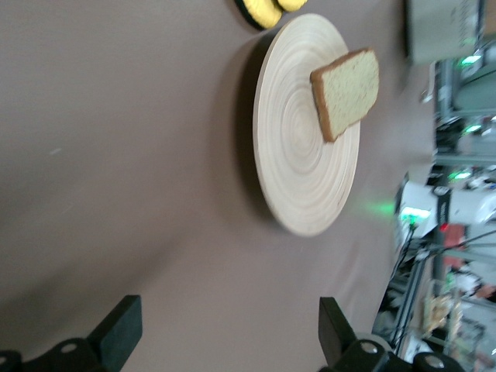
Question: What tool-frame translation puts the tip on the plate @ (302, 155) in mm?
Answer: 87 millimeters to the right / 88 millimeters up / 291 millimeters forward.

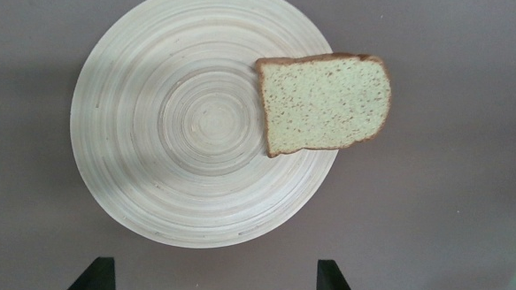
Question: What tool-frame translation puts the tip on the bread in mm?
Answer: 105 millimeters to the right / 82 millimeters up / 222 millimeters forward.

